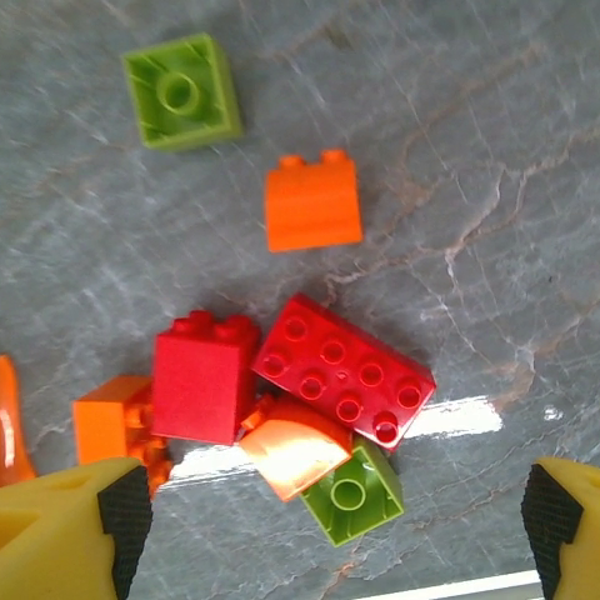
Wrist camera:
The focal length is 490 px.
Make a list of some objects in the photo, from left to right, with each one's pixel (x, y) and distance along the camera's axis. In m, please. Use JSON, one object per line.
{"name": "orange toy brick", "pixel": [114, 420], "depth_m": 0.180}
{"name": "green toy brick", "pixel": [183, 93], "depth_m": 0.174}
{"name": "red toy brick", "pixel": [204, 384], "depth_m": 0.174}
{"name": "orange curved toy block", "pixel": [290, 444], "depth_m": 0.174}
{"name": "orange toy brick", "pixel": [315, 205], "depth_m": 0.164}
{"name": "red toy brick", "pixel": [350, 376], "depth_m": 0.180}
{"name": "green toy brick", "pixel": [364, 493], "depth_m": 0.184}

